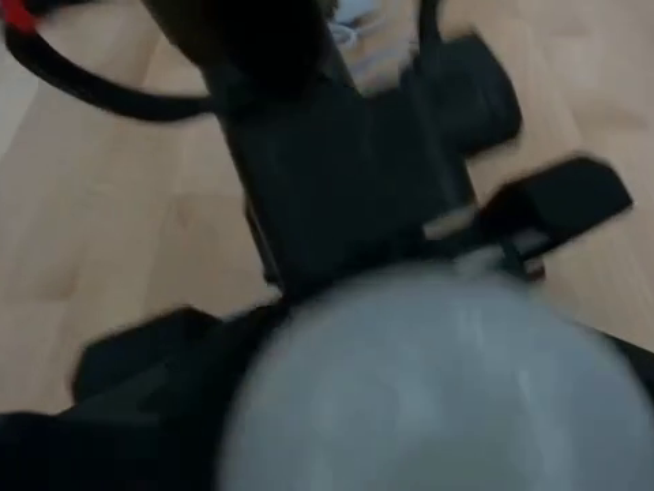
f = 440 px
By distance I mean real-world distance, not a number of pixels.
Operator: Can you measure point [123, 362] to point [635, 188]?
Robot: About 0.263 meters.
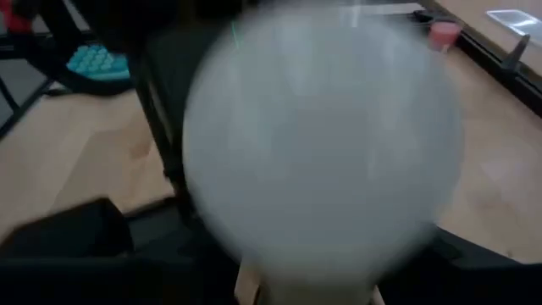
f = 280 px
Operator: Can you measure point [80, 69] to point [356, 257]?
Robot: About 0.520 meters.
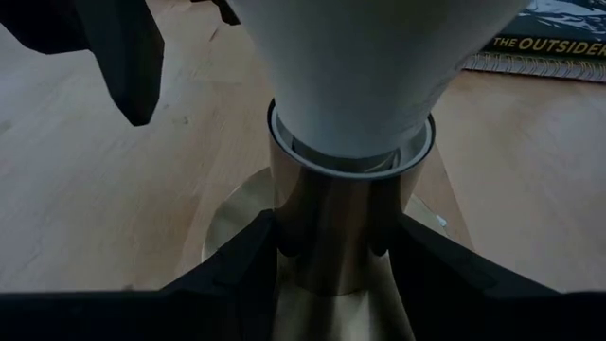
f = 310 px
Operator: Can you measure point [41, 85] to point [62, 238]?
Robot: About 0.145 meters.
